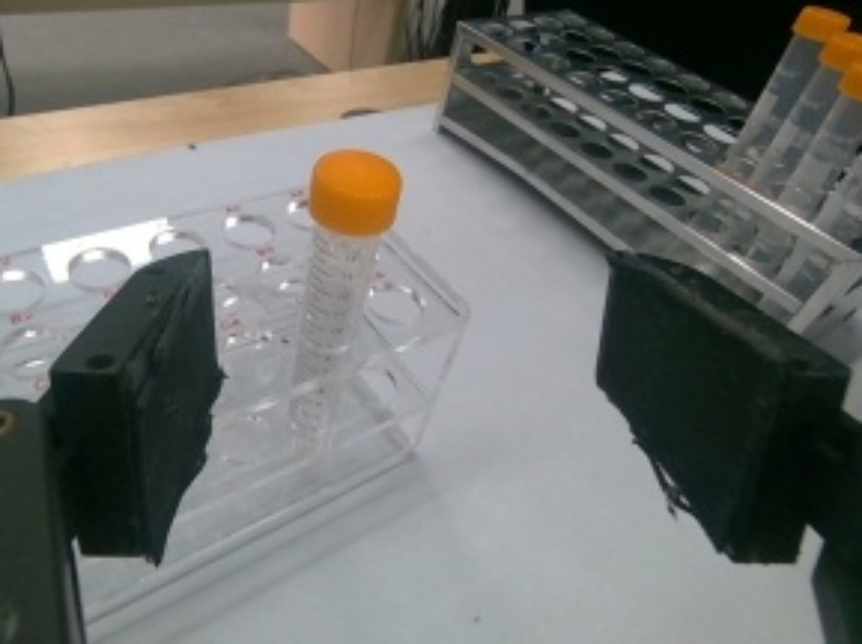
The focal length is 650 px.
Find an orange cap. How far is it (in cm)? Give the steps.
Position in the image: (353, 192)
Edge pixels: (311, 183), (398, 202)
Size in pixels = √((398 - 311)² + (202 - 183)²) = 89 px
Real size ≈ 2.0 cm
Depth = focal length · real size / size in pixels = 650 · 2.0 / 89 = 14.6 cm
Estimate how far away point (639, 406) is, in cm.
9.5
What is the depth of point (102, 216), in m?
0.32
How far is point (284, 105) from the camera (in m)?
0.47
